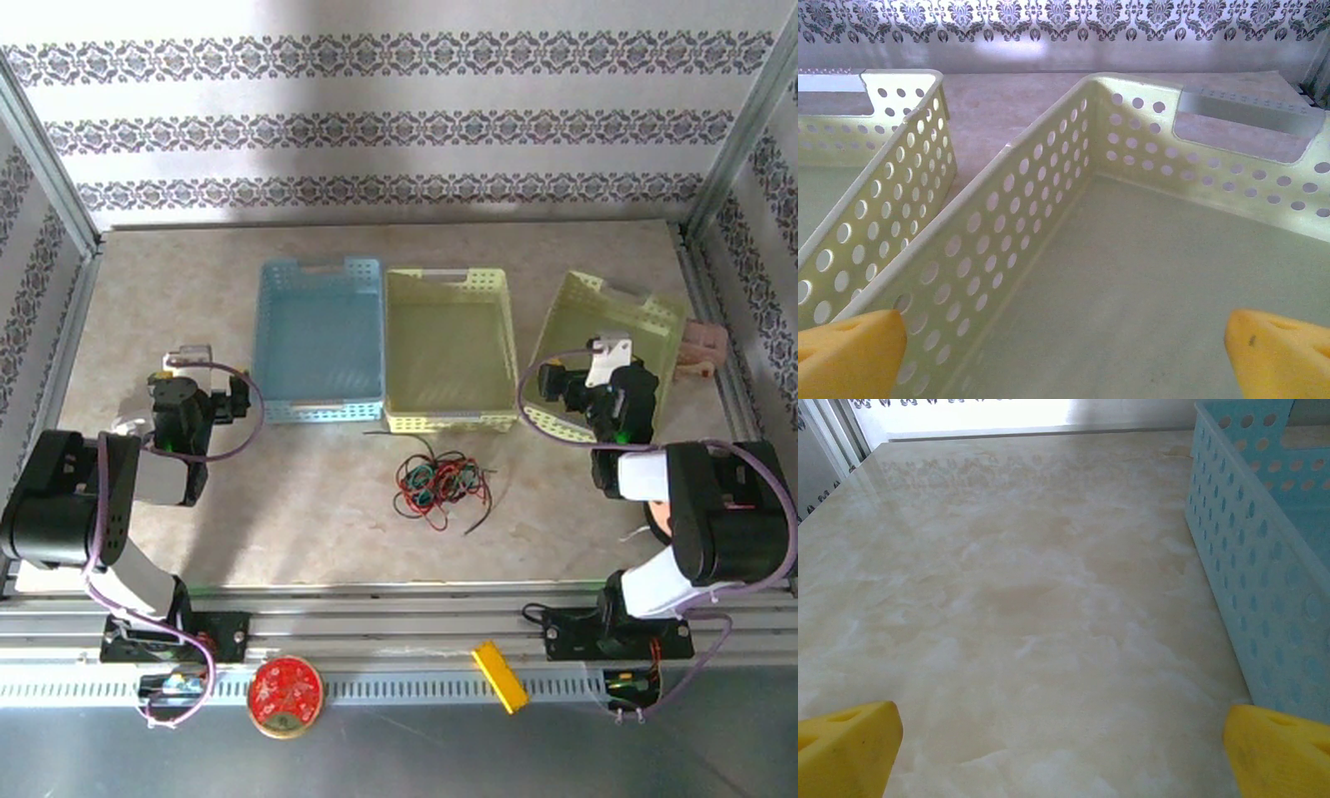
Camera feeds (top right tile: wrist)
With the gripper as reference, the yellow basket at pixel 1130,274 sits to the right.
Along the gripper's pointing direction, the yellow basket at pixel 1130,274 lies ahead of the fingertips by 9.5 centimeters.
